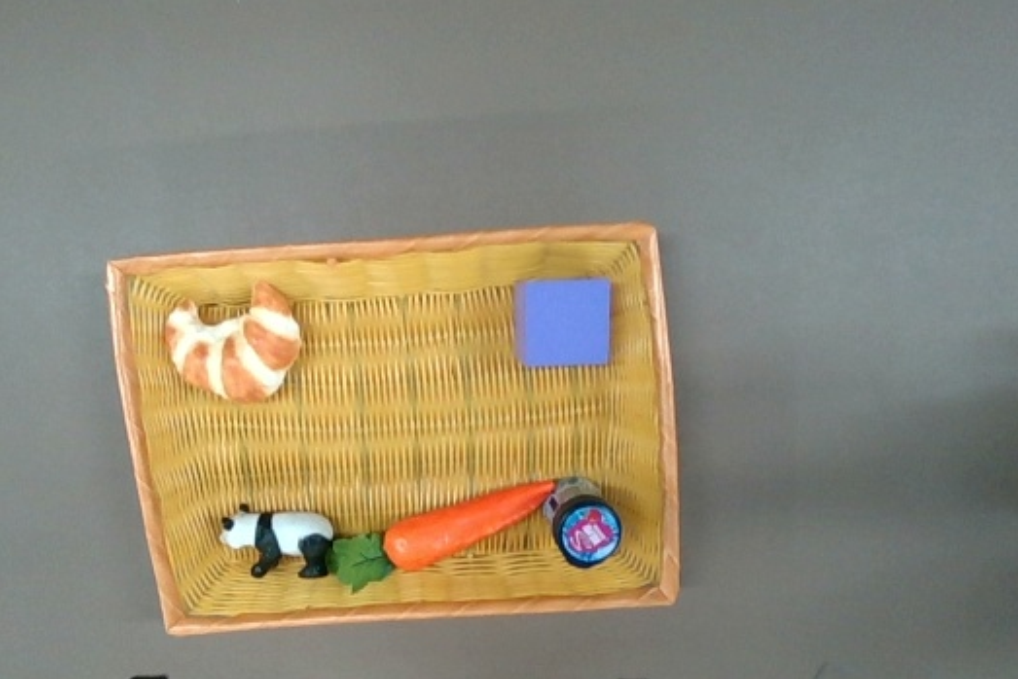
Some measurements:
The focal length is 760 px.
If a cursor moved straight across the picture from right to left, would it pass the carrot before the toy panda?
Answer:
Yes.
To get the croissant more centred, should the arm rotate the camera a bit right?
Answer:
No.
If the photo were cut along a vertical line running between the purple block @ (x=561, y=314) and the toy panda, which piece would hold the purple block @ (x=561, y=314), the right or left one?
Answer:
Right.
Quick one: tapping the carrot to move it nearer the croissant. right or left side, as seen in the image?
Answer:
Right.
